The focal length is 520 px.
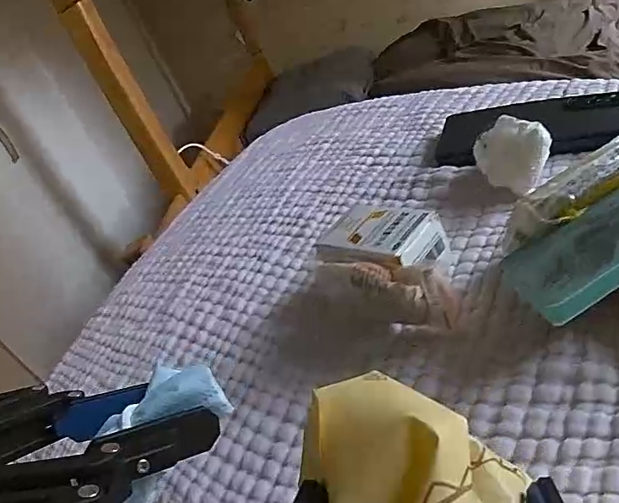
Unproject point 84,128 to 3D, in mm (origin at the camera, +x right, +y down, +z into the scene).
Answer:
(-836, -479, 1767)

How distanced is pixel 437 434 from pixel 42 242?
165.1 cm

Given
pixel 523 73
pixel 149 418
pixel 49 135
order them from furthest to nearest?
1. pixel 49 135
2. pixel 523 73
3. pixel 149 418

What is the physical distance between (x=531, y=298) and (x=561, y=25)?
1758 mm

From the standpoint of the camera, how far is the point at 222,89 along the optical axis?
2607 mm

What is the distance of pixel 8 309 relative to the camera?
51.04 inches

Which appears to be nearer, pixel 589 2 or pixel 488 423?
pixel 488 423

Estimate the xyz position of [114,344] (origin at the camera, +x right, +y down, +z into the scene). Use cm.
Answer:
(-16.8, 7.0, 41.9)

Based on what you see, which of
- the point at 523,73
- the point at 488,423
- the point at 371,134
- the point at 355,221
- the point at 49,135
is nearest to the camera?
the point at 488,423

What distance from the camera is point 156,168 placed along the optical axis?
1.28m

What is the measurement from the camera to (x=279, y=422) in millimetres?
262

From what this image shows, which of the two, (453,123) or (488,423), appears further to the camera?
(453,123)

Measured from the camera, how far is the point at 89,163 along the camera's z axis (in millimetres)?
1767

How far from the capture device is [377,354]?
26.6 cm

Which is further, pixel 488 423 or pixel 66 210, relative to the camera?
pixel 66 210

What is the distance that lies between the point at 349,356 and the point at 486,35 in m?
1.77

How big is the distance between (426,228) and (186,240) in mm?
292

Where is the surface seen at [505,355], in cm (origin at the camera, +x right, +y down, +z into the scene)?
(9.1, 4.7, 22.8)

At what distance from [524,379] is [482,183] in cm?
17.0

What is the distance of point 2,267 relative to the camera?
4.301 ft

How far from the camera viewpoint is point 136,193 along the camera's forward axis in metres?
1.97

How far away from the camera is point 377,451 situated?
0.10m

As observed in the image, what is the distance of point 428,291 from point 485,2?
95.91 inches
